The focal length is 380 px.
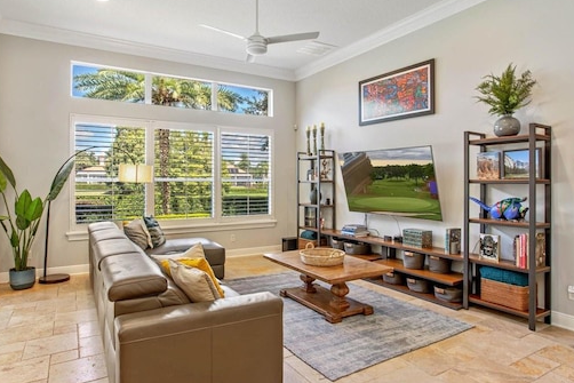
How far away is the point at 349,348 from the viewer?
2.99 metres

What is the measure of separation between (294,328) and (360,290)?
1469 millimetres

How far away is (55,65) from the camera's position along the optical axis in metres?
5.09

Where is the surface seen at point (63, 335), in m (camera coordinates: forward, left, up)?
(3.18, 1.91, -1.23)

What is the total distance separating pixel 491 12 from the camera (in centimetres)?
406

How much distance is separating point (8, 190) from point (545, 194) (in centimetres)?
615

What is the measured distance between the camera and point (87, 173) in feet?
17.4

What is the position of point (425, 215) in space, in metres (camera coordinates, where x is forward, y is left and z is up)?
(4.65, -1.69, -0.29)

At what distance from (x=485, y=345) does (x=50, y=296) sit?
444 centimetres

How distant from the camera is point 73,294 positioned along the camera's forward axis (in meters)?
4.32

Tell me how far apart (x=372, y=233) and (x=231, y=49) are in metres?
3.50

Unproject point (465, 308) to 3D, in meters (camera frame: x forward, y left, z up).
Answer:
(3.93, -1.84, -1.20)

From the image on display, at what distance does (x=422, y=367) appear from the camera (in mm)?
2707

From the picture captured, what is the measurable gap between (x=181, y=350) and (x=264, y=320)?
1.62ft

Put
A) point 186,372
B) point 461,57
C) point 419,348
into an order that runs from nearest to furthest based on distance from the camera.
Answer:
point 186,372 < point 419,348 < point 461,57

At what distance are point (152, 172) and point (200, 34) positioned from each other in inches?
80.6

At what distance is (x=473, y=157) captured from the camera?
4.26 m

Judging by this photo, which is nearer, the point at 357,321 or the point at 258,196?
the point at 357,321

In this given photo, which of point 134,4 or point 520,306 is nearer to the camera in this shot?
point 520,306

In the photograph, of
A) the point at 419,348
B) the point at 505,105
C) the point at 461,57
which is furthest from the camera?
the point at 461,57

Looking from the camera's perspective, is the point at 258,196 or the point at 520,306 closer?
the point at 520,306

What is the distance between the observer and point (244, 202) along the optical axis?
6.64 m

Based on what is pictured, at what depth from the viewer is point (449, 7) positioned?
14.5ft
